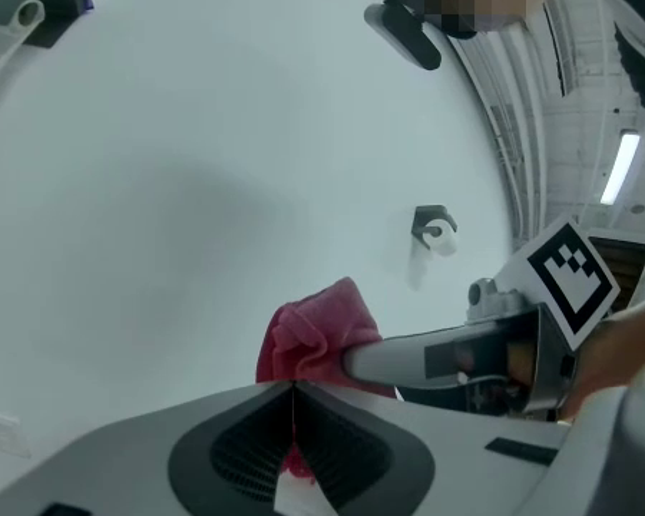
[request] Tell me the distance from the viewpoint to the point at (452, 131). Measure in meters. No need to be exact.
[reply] 0.98
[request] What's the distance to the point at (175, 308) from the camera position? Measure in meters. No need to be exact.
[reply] 0.28
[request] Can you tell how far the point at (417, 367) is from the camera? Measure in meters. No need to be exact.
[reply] 0.12
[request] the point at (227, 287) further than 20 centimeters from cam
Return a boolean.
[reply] true
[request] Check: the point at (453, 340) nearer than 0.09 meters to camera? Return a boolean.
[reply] false
